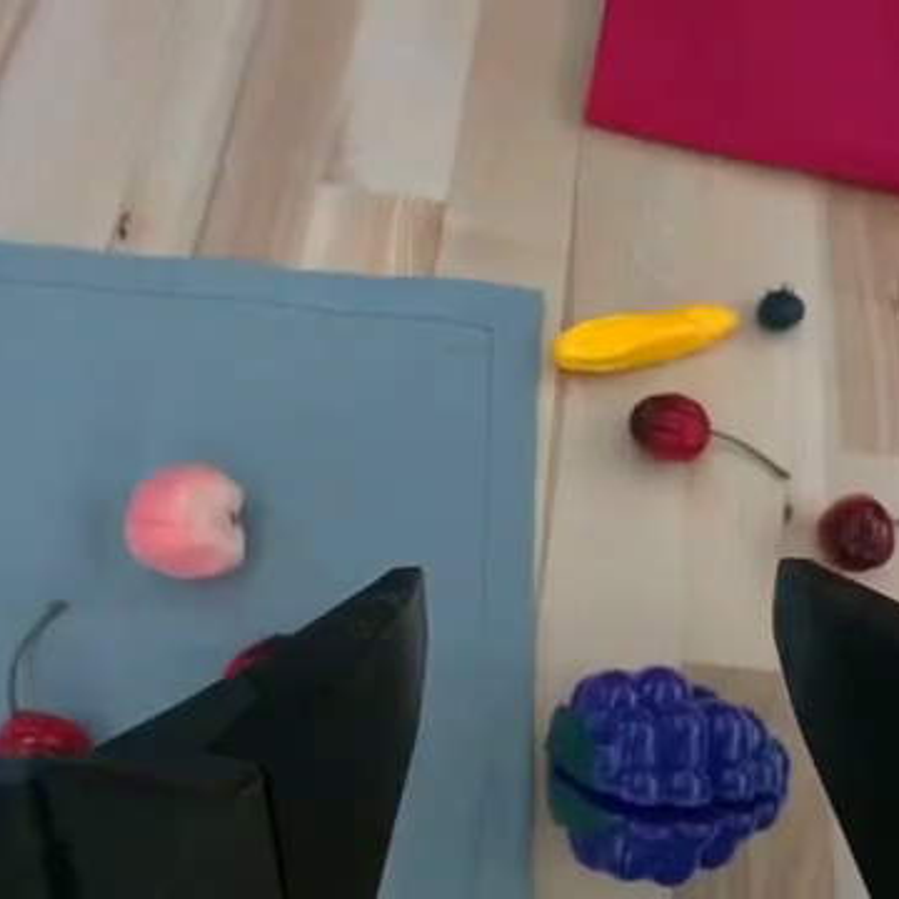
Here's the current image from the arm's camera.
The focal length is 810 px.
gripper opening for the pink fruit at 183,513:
1 in
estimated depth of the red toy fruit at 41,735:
8 in
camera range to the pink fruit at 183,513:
8 in
